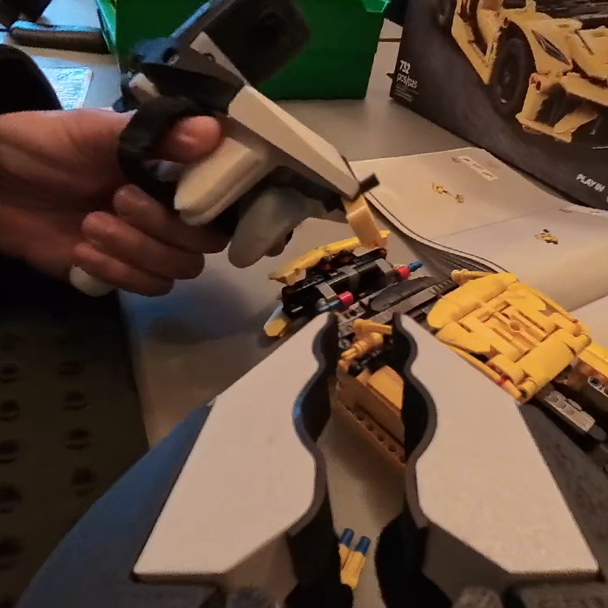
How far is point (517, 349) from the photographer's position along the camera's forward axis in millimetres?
182

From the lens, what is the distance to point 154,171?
21.1cm

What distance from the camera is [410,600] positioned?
0.524 feet

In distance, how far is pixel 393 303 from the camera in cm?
23.9

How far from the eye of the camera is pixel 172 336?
0.272m

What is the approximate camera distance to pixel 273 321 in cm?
27.5

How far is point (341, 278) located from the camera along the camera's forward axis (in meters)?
0.277

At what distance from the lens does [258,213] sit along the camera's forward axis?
8.75 inches

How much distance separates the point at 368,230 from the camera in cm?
16.6
